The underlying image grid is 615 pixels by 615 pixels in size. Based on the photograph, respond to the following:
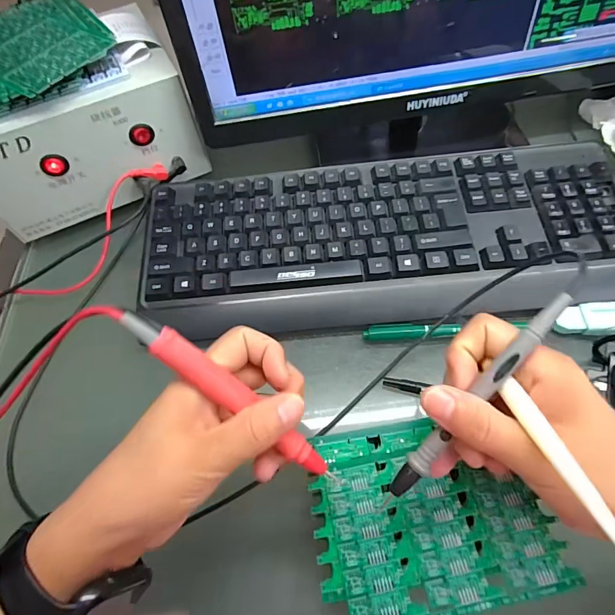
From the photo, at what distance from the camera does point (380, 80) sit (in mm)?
357

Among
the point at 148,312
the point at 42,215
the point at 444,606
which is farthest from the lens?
the point at 42,215

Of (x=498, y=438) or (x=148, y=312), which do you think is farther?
(x=148, y=312)

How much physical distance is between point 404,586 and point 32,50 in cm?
48.0

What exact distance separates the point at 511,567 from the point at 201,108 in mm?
405

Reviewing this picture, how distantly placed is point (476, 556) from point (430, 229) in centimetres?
24.0

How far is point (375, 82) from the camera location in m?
0.36

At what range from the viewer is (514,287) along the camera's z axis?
34.7 cm

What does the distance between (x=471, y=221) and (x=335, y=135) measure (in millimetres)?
214

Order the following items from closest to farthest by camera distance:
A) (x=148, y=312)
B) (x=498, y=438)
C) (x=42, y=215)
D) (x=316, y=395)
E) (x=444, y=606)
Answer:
(x=498, y=438)
(x=444, y=606)
(x=316, y=395)
(x=148, y=312)
(x=42, y=215)

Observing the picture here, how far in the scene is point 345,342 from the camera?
1.138 ft

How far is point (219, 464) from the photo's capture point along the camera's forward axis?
0.20 m

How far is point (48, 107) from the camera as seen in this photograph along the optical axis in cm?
33.4

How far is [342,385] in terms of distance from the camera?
1.072ft

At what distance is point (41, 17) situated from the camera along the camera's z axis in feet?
1.19

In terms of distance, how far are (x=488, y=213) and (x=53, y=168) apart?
0.39 metres

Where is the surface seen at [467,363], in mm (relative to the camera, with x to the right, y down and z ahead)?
(82, 28, 209)

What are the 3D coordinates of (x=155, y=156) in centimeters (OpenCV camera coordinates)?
(-15.1, -15.2, 40.2)

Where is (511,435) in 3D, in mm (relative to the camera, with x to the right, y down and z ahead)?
(91, 56, 185)

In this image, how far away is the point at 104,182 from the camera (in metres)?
0.40

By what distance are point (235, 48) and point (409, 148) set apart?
0.28 meters

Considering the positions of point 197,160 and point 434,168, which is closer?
point 434,168
